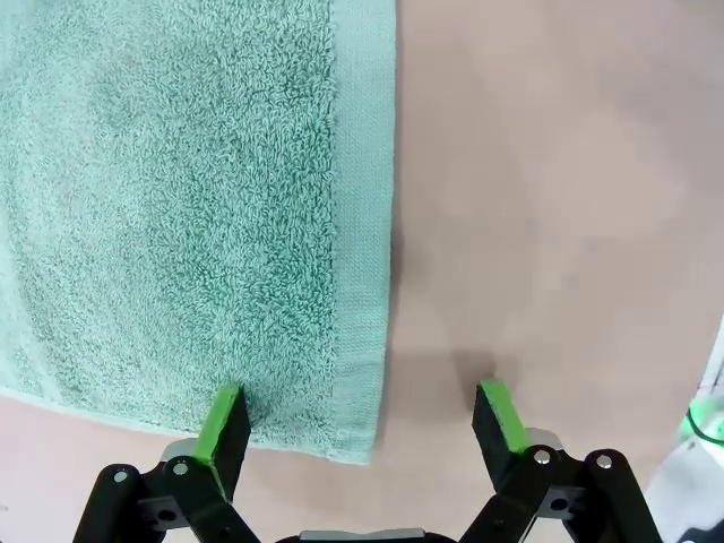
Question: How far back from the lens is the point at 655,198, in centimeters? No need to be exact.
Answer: 12 cm

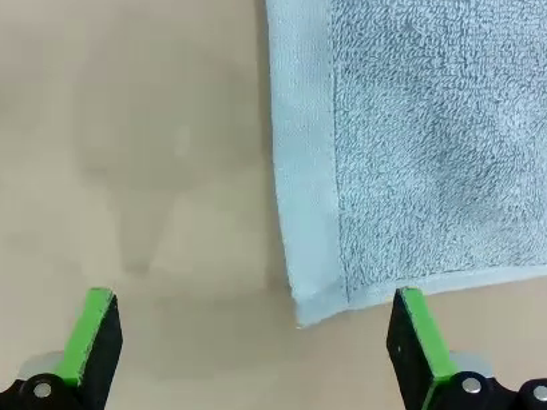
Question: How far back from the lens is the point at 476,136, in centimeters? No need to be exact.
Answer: 14 cm

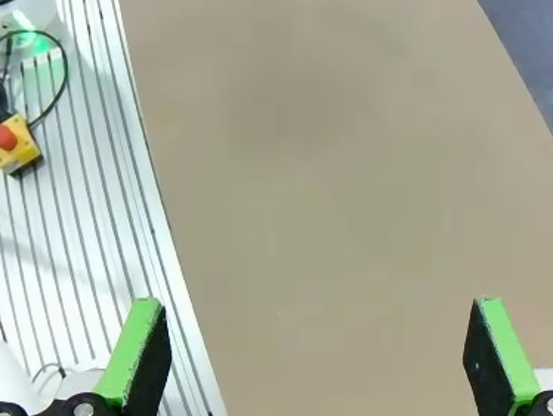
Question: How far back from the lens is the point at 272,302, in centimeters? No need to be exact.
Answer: 69 cm

